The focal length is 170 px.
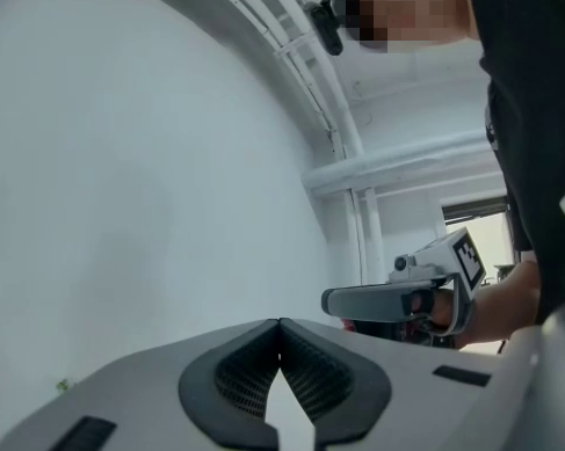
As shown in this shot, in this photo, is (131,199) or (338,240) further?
(338,240)

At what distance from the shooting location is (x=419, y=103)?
1317 mm

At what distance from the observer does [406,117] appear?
1.371 meters

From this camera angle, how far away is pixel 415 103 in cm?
133.6

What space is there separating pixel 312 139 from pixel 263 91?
0.791 meters

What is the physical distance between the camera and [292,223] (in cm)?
115.3

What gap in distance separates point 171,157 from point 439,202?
73.77 inches

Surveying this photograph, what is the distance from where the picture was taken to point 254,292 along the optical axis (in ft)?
2.490

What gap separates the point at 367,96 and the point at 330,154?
822 mm

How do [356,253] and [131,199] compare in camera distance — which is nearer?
[131,199]

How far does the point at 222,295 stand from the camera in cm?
61.5

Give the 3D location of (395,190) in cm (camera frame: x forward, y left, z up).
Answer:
(141.0, -100.3, 32.5)

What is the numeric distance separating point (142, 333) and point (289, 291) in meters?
0.774

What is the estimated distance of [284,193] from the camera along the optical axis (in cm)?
113.6

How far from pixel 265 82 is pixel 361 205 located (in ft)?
4.312

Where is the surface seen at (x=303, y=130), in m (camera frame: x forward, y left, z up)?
(1.627, -0.205, 0.943)

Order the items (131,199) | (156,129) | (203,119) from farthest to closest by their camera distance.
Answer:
(203,119) → (156,129) → (131,199)

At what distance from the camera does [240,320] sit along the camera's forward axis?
0.656m

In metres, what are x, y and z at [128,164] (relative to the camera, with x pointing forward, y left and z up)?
(0.410, 0.456, 0.192)

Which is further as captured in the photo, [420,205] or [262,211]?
[420,205]

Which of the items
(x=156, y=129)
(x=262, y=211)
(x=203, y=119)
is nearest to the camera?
(x=156, y=129)

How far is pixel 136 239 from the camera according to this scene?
40.7 centimetres

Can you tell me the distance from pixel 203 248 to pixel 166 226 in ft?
0.502
